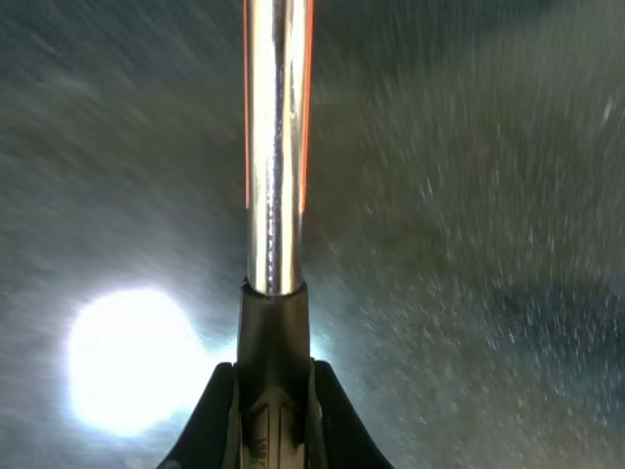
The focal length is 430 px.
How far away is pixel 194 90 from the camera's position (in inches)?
8.95

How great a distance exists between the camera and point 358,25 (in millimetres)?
238

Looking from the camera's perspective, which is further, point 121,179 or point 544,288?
point 544,288

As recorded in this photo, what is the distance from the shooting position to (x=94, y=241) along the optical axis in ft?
0.725

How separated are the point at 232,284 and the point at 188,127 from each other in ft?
0.293

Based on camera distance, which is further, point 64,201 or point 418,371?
point 418,371

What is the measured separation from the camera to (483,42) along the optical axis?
0.809 feet

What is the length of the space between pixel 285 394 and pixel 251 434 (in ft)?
0.038

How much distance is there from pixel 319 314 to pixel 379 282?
3.8 centimetres

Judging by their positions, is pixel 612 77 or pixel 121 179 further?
pixel 612 77

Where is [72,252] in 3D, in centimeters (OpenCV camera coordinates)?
(-13.1, 1.0, 22.0)

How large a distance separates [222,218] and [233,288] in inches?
1.53

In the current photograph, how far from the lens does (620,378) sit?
0.848 ft

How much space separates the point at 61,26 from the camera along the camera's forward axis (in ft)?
0.717

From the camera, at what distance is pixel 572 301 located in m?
0.255

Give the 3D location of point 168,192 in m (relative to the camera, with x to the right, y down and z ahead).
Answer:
(-0.078, -0.023, 0.226)

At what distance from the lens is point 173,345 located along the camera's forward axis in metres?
0.226

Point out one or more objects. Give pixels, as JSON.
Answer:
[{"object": "shiny metal shaft", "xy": [274, 143]}]
